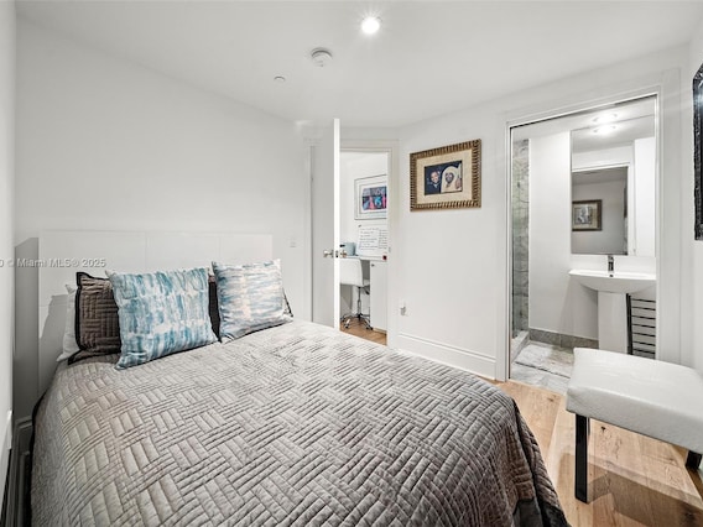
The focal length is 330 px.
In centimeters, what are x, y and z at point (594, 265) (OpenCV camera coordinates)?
(251, 2, 345)

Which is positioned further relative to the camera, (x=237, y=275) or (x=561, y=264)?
(x=561, y=264)

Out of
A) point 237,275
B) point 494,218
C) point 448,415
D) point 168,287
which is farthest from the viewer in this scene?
point 494,218

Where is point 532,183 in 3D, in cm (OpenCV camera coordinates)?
(203, -90, 373)

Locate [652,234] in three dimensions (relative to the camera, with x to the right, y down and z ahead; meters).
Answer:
(2.80, -0.27, 3.12)

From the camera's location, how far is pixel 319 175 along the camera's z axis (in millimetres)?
2817

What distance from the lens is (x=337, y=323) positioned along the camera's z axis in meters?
2.65

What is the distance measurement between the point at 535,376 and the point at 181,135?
3.50 m

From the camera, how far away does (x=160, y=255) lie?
6.96 ft

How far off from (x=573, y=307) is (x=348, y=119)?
3064 mm

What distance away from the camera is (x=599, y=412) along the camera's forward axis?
4.90 ft

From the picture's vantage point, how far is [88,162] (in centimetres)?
187

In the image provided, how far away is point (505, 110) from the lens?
2683 millimetres

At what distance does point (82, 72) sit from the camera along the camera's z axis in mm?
1845

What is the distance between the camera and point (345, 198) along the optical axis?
5.09m

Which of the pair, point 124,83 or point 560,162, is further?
point 560,162

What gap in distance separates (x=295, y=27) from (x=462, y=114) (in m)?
1.75

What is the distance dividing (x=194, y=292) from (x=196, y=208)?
87 cm

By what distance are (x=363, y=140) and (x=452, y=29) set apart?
1.62 meters

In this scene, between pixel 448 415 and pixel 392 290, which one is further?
pixel 392 290

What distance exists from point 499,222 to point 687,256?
3.68 feet

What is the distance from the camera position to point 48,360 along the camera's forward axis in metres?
1.70

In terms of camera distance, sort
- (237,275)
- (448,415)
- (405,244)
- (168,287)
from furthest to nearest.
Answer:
(405,244)
(237,275)
(168,287)
(448,415)
